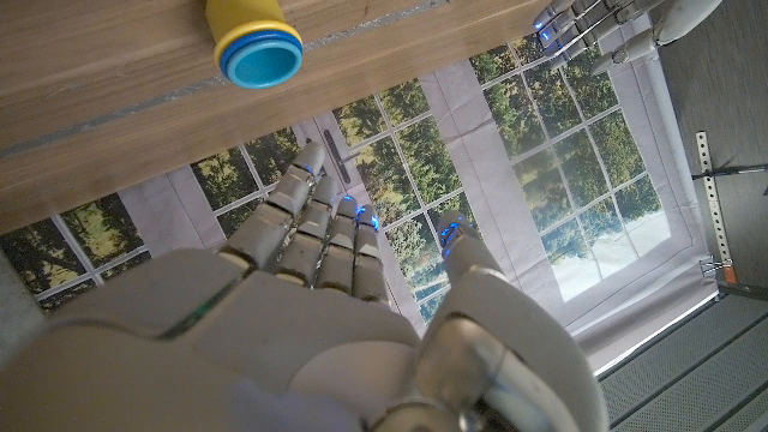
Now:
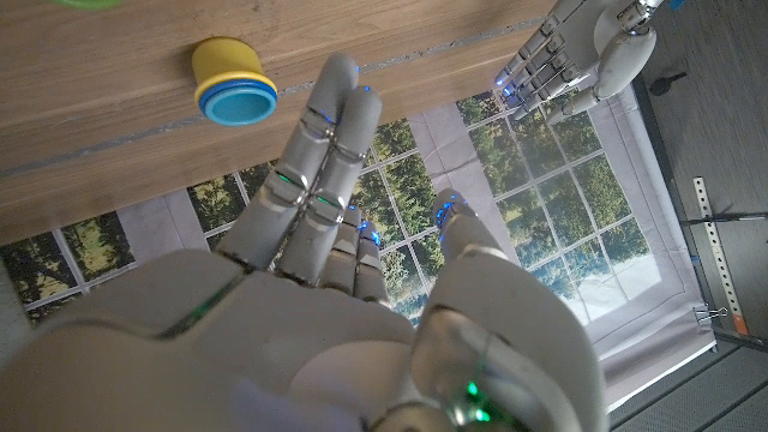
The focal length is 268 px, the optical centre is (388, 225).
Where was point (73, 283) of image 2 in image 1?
[82, 270]
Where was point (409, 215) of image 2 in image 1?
[425, 182]
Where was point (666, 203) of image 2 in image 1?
[681, 158]
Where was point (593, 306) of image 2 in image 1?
[605, 265]
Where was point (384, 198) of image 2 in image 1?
[398, 166]
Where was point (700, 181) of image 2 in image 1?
[702, 136]
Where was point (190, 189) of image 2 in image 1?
[194, 165]
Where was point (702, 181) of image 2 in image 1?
[705, 136]
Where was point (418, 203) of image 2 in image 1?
[433, 169]
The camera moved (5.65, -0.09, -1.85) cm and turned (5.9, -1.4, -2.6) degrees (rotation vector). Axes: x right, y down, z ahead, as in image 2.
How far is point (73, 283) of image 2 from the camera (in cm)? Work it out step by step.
Match in image 1: (82, 270)
Lens distortion: small
With the camera's turn undone = (82, 270) rotated by (-5.9, 1.4, 2.6) degrees = (89, 283)
Disparity in x = 89 - 73 = 16 px
Pixels from centre = 89 - 388 = -299 px
Depth = (focal length * move right - pixels from centre * move ahead) / disparity = (268 * 5.65 - (-299) * (-1.85)) / 16 = (1514.2 - 553.15) / 16 = 961.05 / 16 = 60.1 cm
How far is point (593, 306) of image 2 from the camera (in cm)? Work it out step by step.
Match in image 1: (605, 265)
Lens distortion: small
With the camera's turn undone = (605, 265) rotated by (-5.9, 1.4, 2.6) degrees = (619, 305)
Disparity in x = 619 - 593 = 26 px
Pixels from centre = 619 - 388 = 231 px
Depth = (focal length * move right - pixels from centre * move ahead) / disparity = (268 * 5.65 - 231 * (-1.85)) / 26 = (1514.2 - (-427.35)) / 26 = 1941.55 / 26 = 74.7 cm
